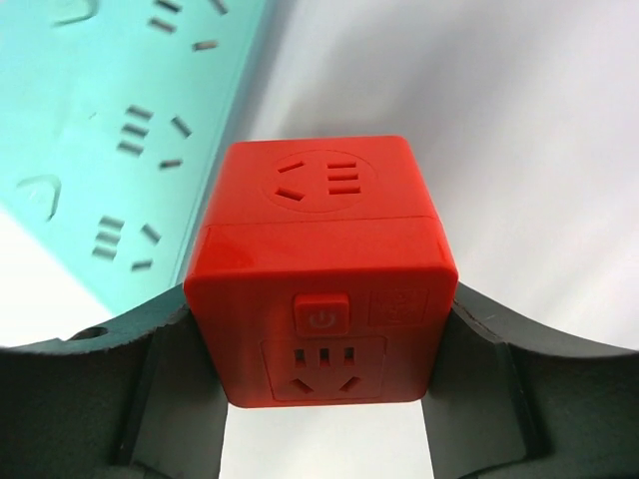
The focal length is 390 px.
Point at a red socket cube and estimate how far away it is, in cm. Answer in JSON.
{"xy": [319, 269], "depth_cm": 8.2}
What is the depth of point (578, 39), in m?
0.148
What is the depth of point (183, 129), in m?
0.161
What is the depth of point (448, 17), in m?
0.149
